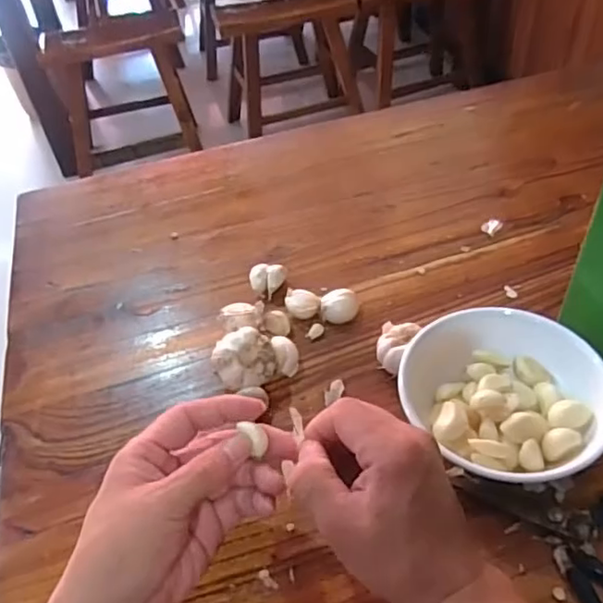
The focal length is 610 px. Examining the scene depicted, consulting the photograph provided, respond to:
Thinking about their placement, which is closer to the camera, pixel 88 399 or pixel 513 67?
pixel 88 399

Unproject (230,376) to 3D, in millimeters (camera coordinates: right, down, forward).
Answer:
(-57, 60, 491)

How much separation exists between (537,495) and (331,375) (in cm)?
18.2

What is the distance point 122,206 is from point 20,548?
0.394 m

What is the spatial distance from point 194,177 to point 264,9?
142.8 cm

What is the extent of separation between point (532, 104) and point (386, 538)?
2.110 ft

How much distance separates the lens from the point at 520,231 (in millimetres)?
618

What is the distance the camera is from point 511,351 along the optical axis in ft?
1.656

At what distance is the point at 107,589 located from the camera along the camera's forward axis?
0.330 m

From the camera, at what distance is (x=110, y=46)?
177.8 cm

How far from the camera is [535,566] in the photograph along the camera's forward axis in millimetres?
397

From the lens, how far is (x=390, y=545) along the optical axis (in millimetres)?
331

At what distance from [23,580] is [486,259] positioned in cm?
47.1

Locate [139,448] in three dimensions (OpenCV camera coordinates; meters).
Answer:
(-0.101, 0.092, 0.383)

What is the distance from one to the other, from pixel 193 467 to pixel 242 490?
0.047m

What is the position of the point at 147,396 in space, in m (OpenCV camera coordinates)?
(-0.133, 0.082, 0.529)

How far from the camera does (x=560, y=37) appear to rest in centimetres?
187.5

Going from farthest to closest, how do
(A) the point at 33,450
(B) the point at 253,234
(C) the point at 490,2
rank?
(C) the point at 490,2, (B) the point at 253,234, (A) the point at 33,450

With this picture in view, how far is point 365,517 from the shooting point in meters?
0.336

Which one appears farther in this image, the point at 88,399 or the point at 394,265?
the point at 394,265

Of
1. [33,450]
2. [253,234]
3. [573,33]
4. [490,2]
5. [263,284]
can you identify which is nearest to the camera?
[33,450]

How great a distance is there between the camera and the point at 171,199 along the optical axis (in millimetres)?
712

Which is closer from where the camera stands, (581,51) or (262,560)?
(262,560)
